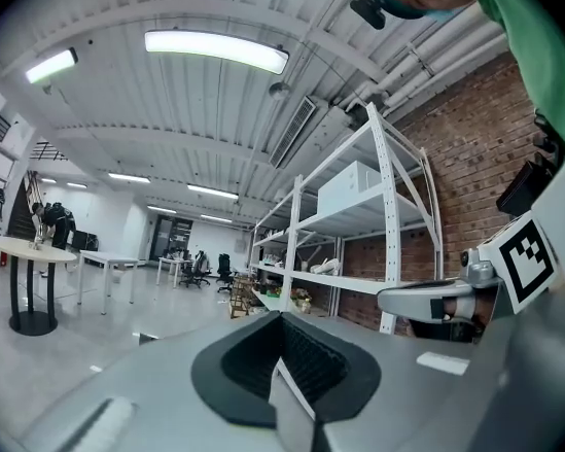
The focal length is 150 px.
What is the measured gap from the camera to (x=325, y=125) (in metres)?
1.489

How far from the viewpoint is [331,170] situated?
47.43 inches

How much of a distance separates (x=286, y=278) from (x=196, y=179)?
3.549 m

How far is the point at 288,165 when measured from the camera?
2338 mm

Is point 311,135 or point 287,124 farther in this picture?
point 287,124

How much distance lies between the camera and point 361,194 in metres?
0.717

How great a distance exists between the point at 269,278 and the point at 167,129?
3.182 meters

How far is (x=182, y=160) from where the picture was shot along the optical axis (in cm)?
277.5

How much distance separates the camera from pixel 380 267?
3.830 feet

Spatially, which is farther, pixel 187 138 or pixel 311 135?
pixel 187 138

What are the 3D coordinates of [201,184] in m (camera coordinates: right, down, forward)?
(-2.171, -1.132, 3.803)

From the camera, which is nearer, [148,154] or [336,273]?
[336,273]

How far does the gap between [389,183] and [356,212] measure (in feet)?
1.079

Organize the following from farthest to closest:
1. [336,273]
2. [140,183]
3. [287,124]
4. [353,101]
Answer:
[140,183] → [287,124] → [353,101] → [336,273]

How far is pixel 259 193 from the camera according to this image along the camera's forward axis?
4138 mm

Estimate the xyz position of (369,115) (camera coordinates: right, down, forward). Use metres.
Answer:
(0.487, -0.618, 0.704)

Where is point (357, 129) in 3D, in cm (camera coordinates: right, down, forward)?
(84.5, -109.6, 150.7)

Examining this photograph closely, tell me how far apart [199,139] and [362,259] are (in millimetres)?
2813

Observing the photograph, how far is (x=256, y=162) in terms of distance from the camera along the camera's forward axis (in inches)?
97.30

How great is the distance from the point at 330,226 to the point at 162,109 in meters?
2.699

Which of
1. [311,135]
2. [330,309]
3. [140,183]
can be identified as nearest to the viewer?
[330,309]

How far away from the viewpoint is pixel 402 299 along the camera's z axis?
12.4cm

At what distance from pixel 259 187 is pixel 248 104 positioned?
226.2cm
